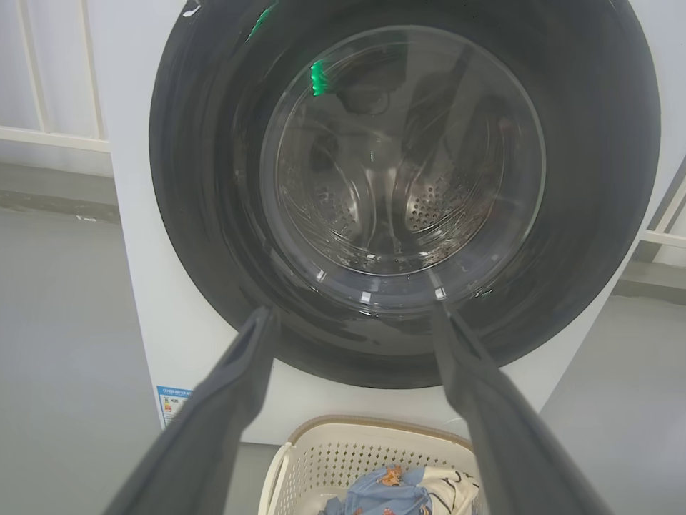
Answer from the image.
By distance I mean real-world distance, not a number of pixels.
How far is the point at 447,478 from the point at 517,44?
Approximately 475mm
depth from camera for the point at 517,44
Approximately 301mm
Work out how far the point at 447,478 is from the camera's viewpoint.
Approximately 415mm
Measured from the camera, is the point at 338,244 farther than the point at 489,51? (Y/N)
Y
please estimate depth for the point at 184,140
Approximately 341mm
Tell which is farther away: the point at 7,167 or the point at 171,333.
The point at 7,167
